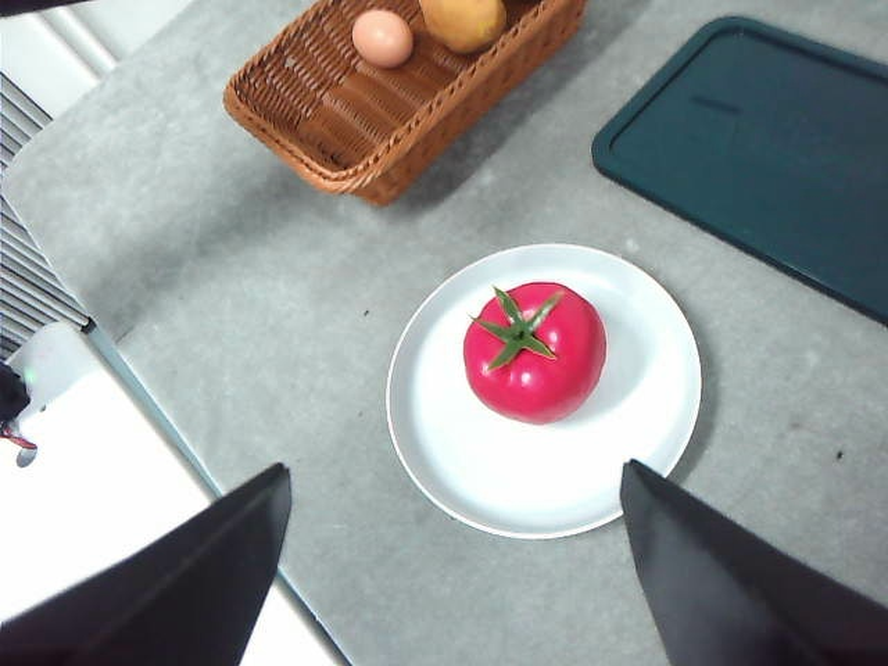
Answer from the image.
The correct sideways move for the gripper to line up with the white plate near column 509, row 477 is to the right.
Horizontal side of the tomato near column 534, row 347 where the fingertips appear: left
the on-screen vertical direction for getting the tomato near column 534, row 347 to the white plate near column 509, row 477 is down
